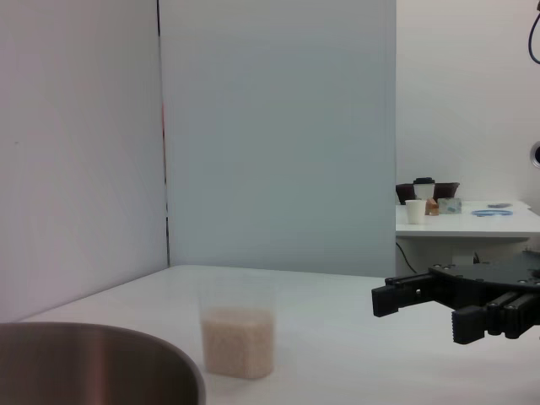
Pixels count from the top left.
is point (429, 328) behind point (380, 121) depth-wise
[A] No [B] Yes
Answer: [A]
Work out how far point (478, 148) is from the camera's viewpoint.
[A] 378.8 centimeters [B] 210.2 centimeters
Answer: [B]
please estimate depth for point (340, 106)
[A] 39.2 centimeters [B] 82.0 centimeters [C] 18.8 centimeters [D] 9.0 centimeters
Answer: [B]
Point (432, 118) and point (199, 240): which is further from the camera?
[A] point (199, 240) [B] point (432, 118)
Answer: [B]
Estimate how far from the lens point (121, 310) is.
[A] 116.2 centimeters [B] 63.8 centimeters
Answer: [B]
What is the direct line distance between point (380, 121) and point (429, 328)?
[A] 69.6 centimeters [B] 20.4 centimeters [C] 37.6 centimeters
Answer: [C]
